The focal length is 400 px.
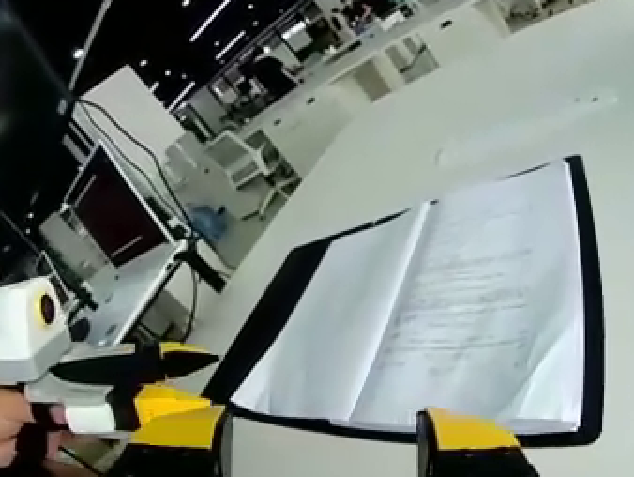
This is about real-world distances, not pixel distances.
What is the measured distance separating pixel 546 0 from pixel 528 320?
4.718 meters

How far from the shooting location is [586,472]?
0.518 ft

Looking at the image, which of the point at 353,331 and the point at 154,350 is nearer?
the point at 154,350

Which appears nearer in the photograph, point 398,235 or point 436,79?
point 398,235

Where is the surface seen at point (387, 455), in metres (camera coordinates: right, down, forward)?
(0.053, 0.164, 0.265)

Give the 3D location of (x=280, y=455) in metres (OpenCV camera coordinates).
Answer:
(-0.035, 0.205, 0.333)

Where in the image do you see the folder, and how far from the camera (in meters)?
(451,292), 0.346 meters

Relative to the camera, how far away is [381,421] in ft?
0.929

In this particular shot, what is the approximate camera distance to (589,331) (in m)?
0.223

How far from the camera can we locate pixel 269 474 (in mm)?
321

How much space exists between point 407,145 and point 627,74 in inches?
17.00

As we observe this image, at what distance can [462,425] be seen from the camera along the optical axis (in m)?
0.088

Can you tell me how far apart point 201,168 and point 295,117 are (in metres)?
1.344

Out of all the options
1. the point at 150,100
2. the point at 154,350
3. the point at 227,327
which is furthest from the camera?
the point at 150,100

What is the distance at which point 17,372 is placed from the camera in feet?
0.658

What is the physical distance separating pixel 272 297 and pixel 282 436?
277 mm

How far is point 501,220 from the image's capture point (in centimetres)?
37.1

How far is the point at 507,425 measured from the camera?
0.214m
